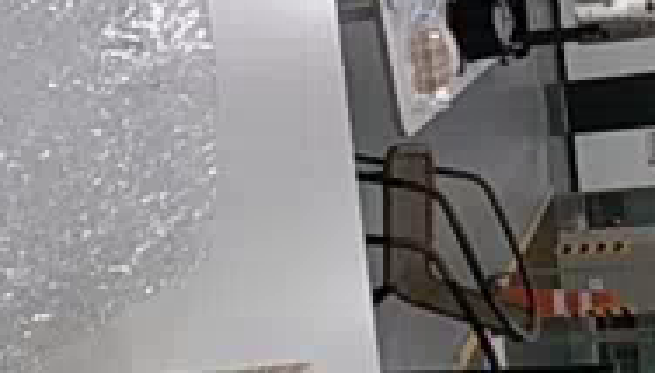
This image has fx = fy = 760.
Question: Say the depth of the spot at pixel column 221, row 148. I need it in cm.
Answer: 52.9 centimeters

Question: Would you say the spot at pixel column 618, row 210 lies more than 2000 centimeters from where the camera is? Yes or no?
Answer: no

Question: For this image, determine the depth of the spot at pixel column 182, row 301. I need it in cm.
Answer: 48.2 centimeters

